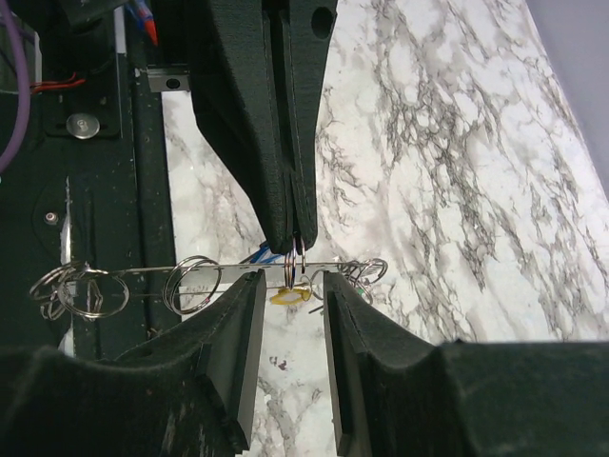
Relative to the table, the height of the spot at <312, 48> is 29.7 centimetres.
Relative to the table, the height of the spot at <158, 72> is 24.4 centimetres.
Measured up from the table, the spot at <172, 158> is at 0.0 centimetres.
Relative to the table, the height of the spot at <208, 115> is 24.1 centimetres.
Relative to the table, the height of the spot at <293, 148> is 27.9 centimetres.
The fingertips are 24.9 centimetres off the table.
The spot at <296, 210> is 26.6 centimetres above the table.
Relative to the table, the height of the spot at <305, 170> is 27.5 centimetres.
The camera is 39.1 centimetres above the table.
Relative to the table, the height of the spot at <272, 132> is 28.2 centimetres.
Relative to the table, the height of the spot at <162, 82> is 24.2 centimetres.
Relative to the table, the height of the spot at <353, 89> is 0.0 centimetres.
